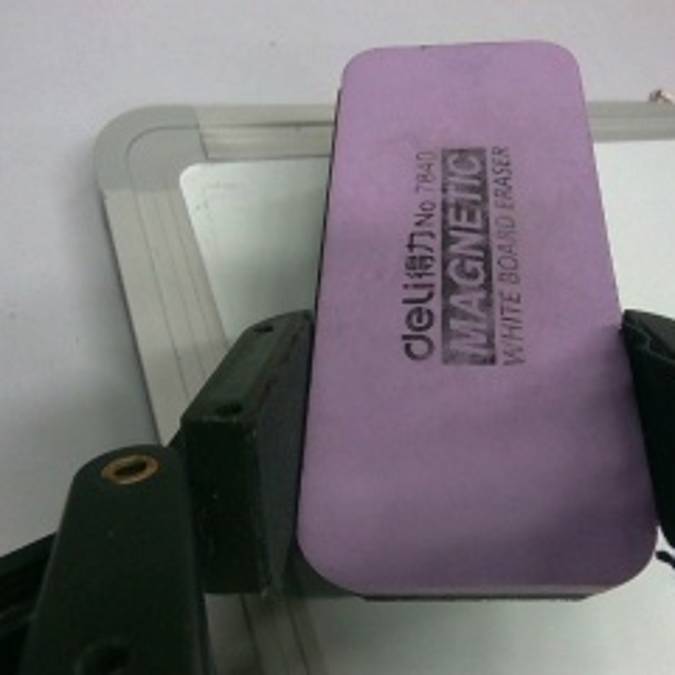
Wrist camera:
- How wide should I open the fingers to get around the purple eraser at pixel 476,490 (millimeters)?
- approx. 44 millimeters
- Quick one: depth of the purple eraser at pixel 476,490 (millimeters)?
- approx. 79 millimeters
